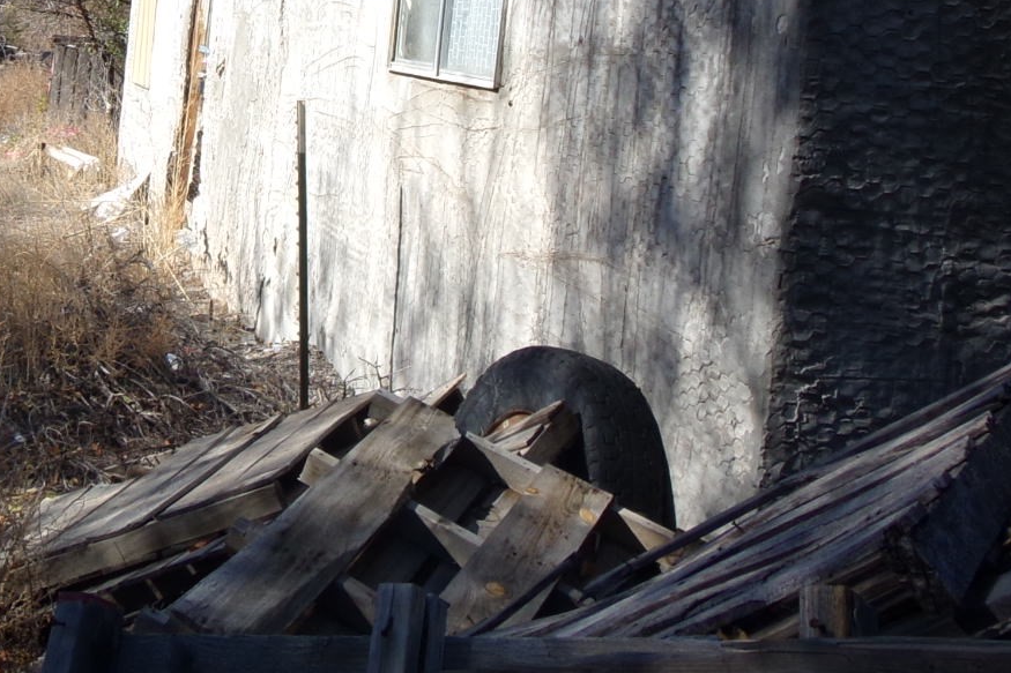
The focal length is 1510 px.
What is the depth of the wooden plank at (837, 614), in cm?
198.1
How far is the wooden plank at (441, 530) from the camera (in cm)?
346.9
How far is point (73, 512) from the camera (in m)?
4.598
